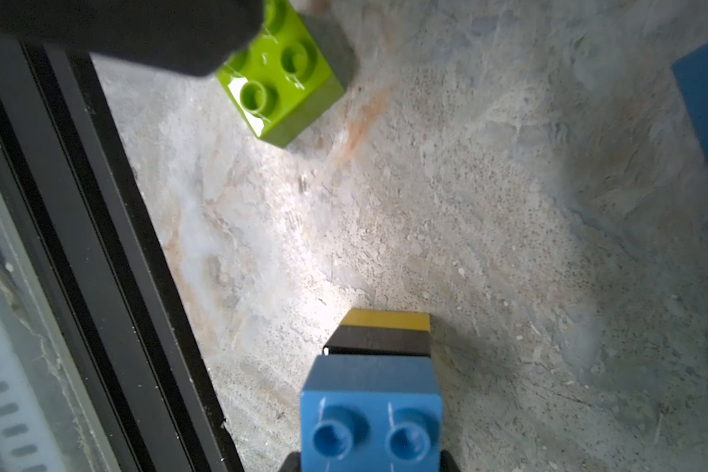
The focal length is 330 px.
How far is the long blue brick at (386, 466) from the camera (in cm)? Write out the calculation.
True size ≈ 3.2 cm
Opposite edges: (301, 466), (438, 466)
Size in pixels = 438 - 301 = 137 px
Depth = focal length × true size / size in pixels = 330 × 3.2 / 137 = 7.7 cm
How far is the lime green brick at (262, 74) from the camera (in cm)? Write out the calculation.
True size ≈ 3.0 cm
Opposite edges: (230, 96), (313, 42)
Size in pixels = √((313 - 230)² + (96 - 42)²) = 99 px
Depth = focal length × true size / size in pixels = 330 × 3.0 / 99 = 10.0 cm
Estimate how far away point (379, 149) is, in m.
0.12
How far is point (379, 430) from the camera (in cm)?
7.7
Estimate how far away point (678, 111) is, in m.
0.10
